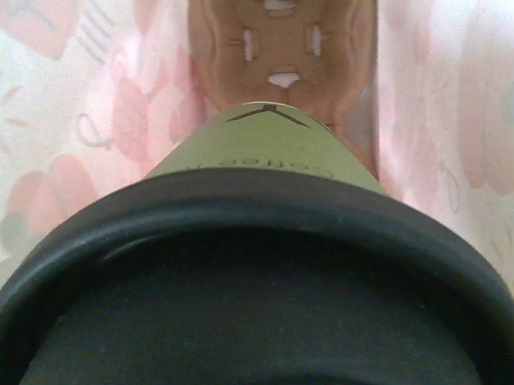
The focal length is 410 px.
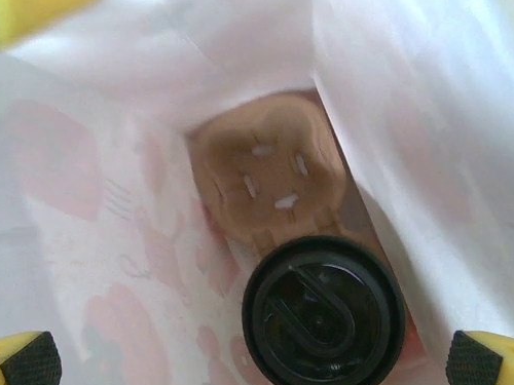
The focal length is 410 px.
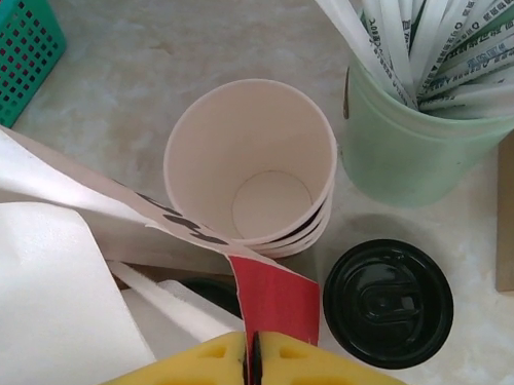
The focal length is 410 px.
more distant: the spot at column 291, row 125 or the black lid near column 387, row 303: the black lid near column 387, row 303
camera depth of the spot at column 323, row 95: 377 mm
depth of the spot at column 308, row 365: 73 mm
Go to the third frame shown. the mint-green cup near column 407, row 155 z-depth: 237 mm
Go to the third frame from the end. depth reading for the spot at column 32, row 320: 66 mm
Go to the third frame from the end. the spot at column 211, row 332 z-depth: 49 mm
